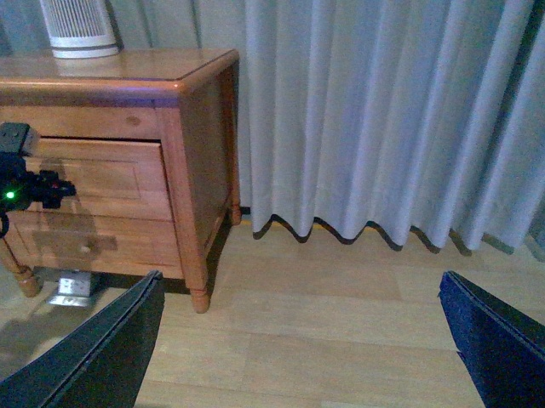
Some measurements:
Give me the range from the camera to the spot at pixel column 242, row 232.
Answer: approx. 105.2 cm
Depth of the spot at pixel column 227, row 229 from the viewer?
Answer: approx. 106.5 cm
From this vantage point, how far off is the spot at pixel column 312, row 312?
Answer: approx. 77.8 cm
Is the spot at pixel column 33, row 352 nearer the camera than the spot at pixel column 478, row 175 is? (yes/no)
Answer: yes
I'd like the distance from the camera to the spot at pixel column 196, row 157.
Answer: approx. 60.1 cm
